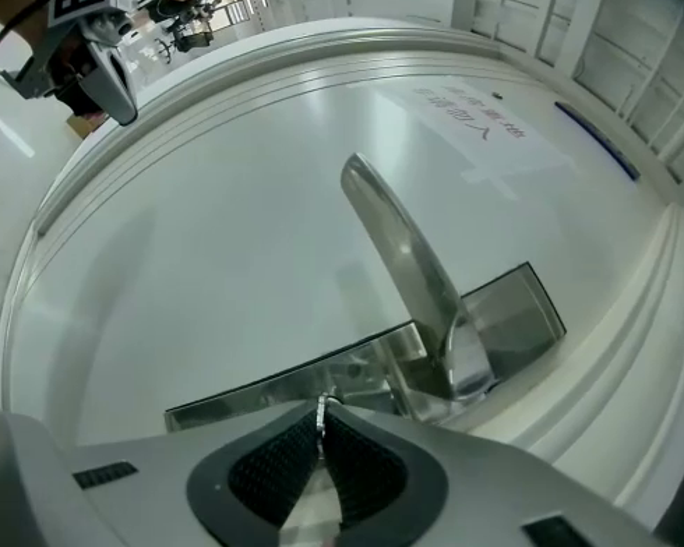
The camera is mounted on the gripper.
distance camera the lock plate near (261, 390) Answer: 5.0 inches
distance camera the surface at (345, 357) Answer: 5.2 inches
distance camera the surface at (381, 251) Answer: 4.1 inches
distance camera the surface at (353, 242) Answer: 7.0 inches
